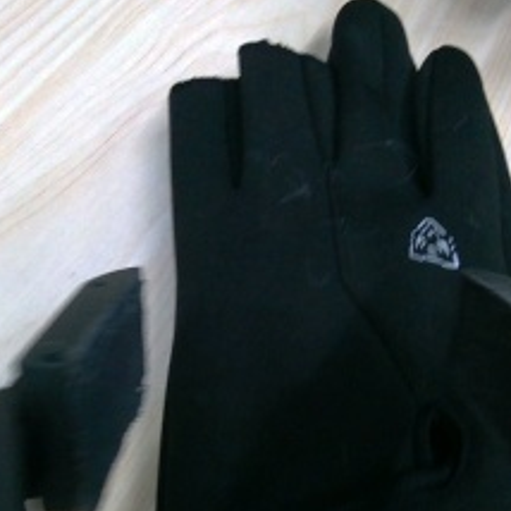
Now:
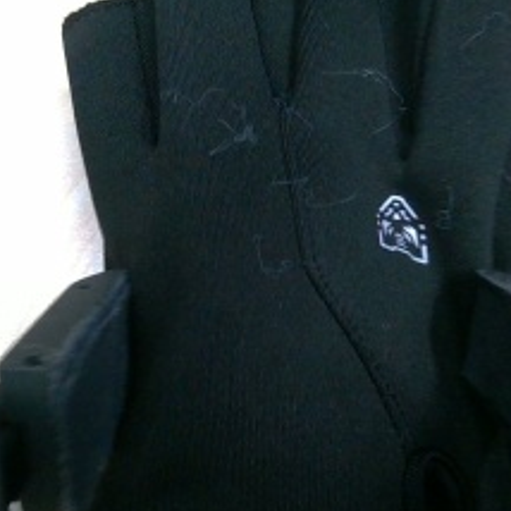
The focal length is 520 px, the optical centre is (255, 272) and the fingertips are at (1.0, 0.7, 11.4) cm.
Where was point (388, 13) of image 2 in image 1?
[403, 109]
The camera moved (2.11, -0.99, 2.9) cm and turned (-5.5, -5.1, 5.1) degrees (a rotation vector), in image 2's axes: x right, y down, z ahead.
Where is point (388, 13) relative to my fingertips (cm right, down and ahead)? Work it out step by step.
In image 1: (403, 109)
Lens distortion: small
Without the rotation = (403, 109) rotated by (5.5, 5.1, -5.1) degrees = (443, 31)
Parallax in x = 443 - 388 = 55 px
Pixels from centre = 443 - 255 = 188 px
Depth = (focal length * move right - pixels from centre * move ahead) / parallax = (520 * 2.11 - 188 * 2.9) / 55 = (1097.2 - 545.2) / 55 = 552 / 55 = 10.0 cm
Right of the camera = (x - centre x) * depth / focal length = (388 - 255) * 10.0 / 520 = 2.6 cm
Down from the camera = (y - centre y) * depth / focal length = (13 - 272) * 10.0 / 520 = -5.0 cm
Offset = (right, down, depth) - fingertips = (2.6, -5.0, 10.0) - (1.0, 0.7, 11.4) = (1.6, -5.7, -1.4) cm
Would the fingertips close on that exact spot? no
